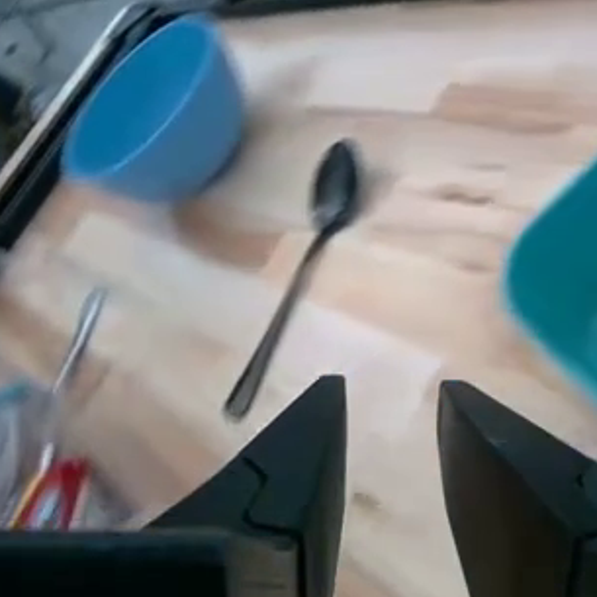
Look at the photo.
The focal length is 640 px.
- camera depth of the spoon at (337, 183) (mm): 367
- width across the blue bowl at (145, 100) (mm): 121
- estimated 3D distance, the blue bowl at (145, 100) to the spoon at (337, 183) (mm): 233
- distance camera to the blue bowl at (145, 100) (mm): 515
